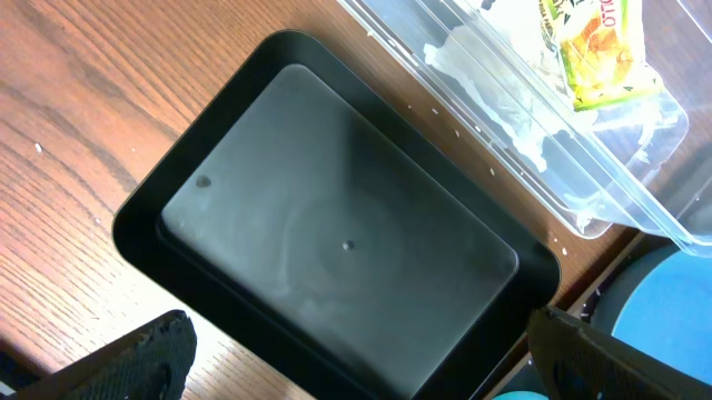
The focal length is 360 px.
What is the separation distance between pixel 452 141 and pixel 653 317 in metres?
0.240

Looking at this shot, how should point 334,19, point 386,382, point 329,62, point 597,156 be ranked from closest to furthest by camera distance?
point 597,156 < point 329,62 < point 334,19 < point 386,382

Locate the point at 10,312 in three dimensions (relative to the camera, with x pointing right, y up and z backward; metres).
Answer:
(-0.254, -0.082, -0.261)

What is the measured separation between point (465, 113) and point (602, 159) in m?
0.111

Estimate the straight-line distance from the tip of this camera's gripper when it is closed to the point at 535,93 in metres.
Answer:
0.163

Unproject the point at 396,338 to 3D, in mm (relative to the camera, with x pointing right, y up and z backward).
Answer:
(31, -112, -293)

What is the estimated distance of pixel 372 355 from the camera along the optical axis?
11.49 inches

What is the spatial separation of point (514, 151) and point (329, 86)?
0.154m

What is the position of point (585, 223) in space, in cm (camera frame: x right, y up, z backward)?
(19.1, -2.0, -30.2)

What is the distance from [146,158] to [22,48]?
4.30 inches

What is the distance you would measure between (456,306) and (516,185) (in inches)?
4.38

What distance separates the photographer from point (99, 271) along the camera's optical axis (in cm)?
26.5

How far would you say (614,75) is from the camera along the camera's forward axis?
24.8 centimetres

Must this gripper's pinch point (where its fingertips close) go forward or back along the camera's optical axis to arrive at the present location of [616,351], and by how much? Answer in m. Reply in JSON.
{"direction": "back", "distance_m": 0.028}

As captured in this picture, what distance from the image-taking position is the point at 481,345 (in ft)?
0.938

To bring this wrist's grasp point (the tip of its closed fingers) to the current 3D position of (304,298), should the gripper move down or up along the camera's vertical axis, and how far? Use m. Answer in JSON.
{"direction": "down", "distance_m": 0.043}

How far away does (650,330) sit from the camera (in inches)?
12.42

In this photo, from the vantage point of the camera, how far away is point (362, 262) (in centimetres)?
28.6

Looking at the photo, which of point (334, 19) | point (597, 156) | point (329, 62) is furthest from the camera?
point (334, 19)

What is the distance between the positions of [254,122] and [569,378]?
0.809 ft

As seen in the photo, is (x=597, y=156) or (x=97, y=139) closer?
(x=597, y=156)

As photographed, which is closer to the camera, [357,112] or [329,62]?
[329,62]

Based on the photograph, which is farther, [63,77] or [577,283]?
[577,283]

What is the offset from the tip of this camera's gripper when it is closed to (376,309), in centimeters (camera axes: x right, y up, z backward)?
(1.5, -5.4, -19.4)

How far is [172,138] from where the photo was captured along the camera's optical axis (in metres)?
0.265

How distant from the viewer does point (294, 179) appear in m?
0.275

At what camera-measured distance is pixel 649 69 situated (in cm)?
23.5
